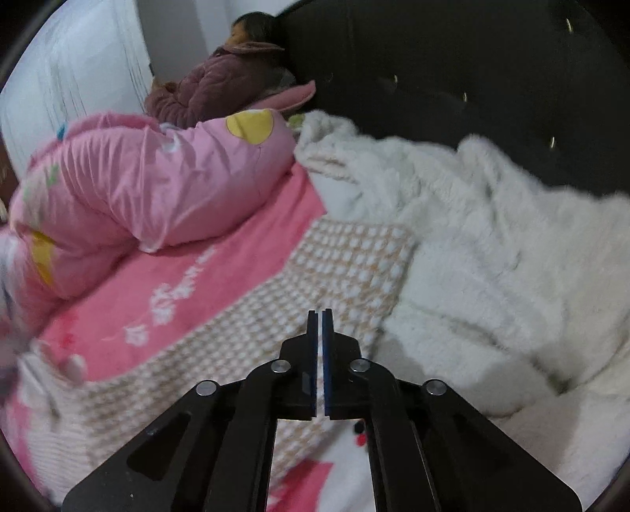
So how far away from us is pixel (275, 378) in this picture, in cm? 7.0cm.
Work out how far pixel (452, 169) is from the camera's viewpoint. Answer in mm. 201mm.
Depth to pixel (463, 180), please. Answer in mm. 187mm.
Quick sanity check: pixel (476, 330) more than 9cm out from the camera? Yes.
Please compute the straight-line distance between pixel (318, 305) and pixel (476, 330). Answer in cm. 12.0cm.
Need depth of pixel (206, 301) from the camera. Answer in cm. 24.7cm.
